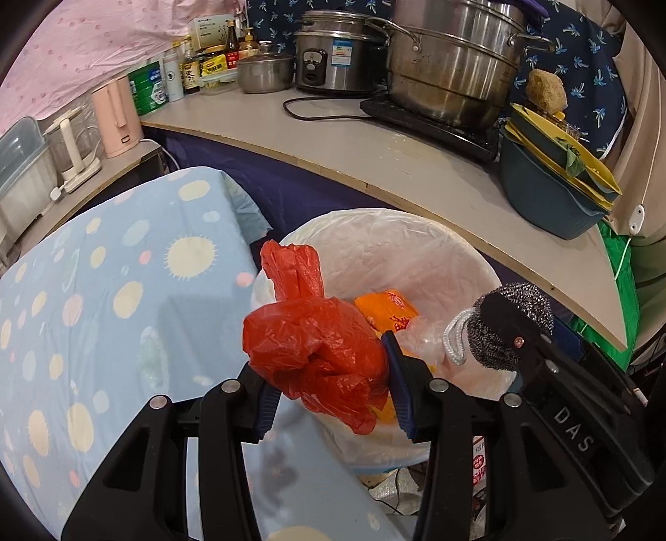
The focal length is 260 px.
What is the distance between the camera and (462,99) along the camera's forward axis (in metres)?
0.340

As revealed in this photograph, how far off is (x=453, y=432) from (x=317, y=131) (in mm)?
464

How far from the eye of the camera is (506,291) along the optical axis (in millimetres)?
127

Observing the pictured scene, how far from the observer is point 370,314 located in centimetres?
32.2

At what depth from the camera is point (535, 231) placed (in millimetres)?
296

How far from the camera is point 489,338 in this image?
12.2 cm

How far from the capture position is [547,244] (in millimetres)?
281

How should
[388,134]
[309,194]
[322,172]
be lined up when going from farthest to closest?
[309,194]
[388,134]
[322,172]

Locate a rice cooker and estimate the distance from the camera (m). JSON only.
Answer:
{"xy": [333, 58], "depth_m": 0.474}

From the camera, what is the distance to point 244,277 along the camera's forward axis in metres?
0.260

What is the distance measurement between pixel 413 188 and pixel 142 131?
84.2 cm

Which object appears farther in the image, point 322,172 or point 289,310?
point 322,172

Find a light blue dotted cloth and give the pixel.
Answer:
[104,300]

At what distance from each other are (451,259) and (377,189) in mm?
128

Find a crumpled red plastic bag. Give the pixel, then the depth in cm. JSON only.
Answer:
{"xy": [316, 341], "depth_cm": 8.0}

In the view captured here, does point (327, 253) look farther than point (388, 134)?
No

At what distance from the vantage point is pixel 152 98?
21.69 inches

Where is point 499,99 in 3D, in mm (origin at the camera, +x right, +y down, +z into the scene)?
(315, -325, 330)

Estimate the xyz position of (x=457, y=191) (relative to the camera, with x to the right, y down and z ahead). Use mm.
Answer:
(178, -113, 326)

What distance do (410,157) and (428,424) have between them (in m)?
0.400

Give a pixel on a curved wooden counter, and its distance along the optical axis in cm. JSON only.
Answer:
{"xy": [375, 154], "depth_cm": 36.7}

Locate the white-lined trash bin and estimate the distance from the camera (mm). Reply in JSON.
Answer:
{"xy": [416, 233], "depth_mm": 303}

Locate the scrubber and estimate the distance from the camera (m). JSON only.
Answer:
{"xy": [512, 321], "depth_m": 0.104}
